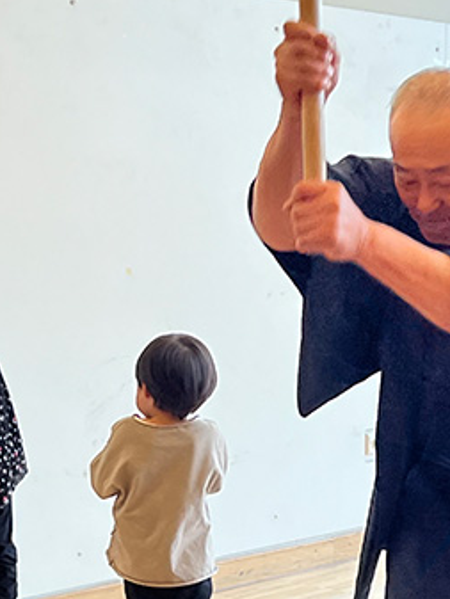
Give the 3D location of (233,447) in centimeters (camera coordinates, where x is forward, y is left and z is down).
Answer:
(470, -3, 46)

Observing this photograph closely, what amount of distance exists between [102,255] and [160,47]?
0.66 meters

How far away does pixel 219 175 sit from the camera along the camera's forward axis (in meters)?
4.65

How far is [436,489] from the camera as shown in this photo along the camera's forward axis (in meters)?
1.76

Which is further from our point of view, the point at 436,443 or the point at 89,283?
the point at 89,283

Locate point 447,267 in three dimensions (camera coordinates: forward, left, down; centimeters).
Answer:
(155, -23, -3)

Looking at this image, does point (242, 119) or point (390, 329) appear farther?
point (242, 119)

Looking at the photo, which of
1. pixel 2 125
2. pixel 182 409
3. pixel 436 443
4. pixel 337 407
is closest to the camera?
pixel 436 443

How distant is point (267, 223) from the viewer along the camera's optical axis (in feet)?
5.76

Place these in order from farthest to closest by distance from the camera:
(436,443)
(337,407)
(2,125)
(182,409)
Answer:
1. (337,407)
2. (2,125)
3. (182,409)
4. (436,443)

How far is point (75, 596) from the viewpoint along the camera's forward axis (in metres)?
4.26

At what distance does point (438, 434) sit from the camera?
1.74 m

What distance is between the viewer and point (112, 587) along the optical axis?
4369 mm

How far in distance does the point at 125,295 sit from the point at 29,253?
1.22ft

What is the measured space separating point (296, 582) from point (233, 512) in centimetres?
32

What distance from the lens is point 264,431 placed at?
4810mm

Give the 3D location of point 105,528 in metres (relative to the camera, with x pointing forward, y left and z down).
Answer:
(4.34, 0.34, 0.66)

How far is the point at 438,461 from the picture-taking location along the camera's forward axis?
69.0 inches

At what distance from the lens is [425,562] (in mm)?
1763

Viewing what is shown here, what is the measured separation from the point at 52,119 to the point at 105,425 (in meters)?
0.88

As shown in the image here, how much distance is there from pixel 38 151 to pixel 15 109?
0.43 feet

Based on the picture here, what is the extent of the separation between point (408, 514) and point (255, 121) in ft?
10.2

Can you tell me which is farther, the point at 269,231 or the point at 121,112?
the point at 121,112
